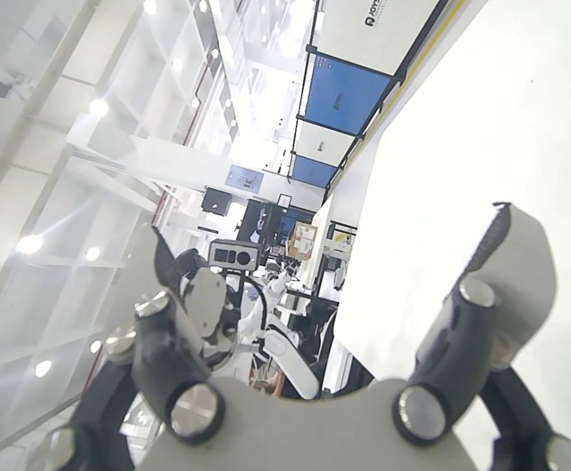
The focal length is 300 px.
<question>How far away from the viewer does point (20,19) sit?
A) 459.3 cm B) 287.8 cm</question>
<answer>B</answer>
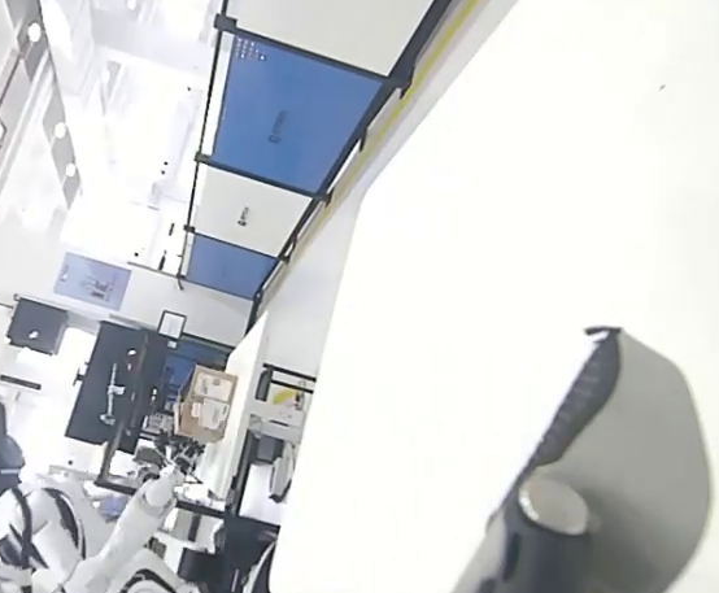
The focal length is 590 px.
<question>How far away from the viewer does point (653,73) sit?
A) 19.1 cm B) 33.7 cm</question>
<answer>B</answer>
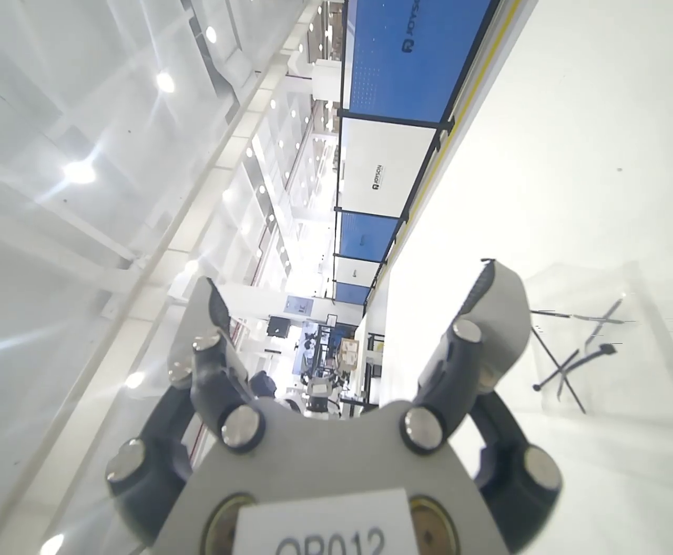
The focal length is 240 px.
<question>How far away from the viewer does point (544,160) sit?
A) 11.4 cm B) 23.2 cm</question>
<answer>B</answer>
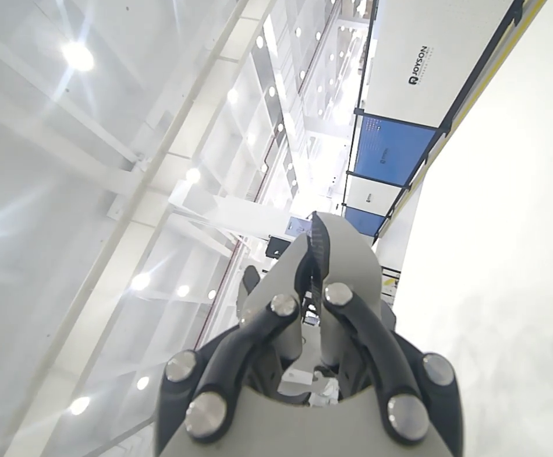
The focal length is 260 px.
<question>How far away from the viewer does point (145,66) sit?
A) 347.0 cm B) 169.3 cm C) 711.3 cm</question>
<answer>A</answer>
